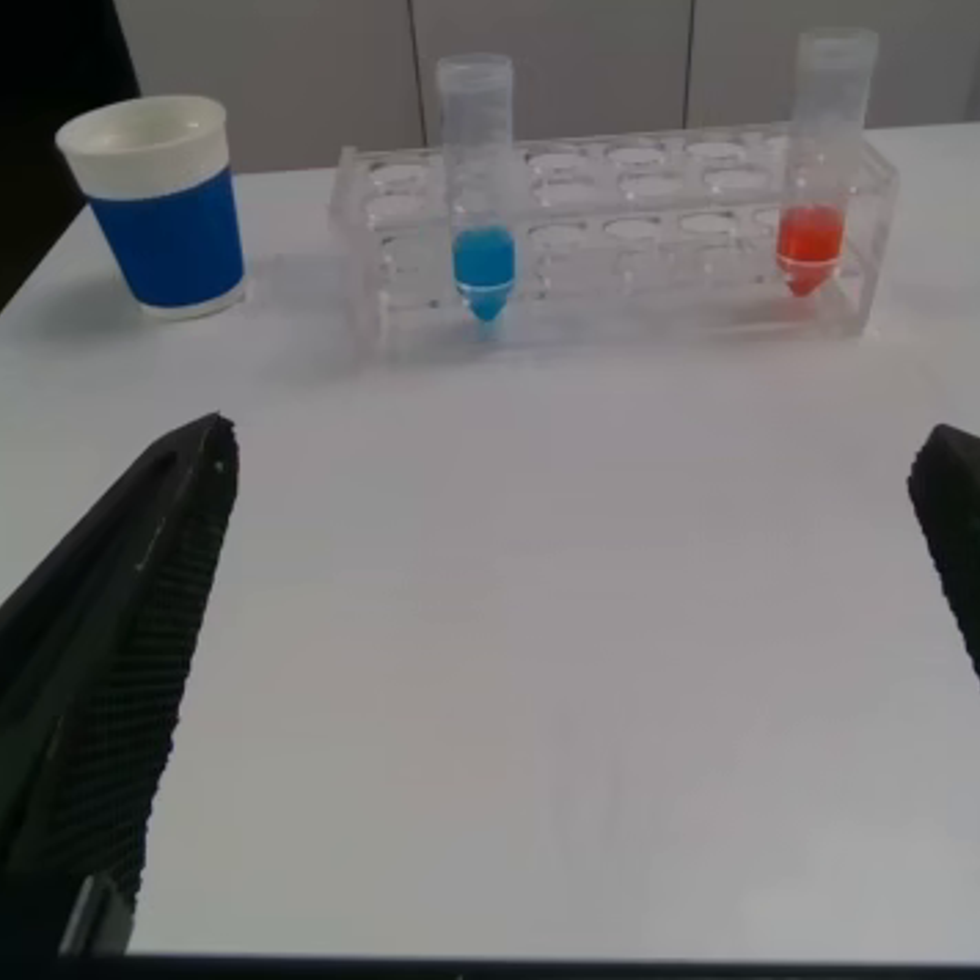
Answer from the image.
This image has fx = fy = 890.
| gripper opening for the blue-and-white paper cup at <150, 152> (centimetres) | 6.4 |
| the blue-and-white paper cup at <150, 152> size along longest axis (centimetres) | 10.6 |
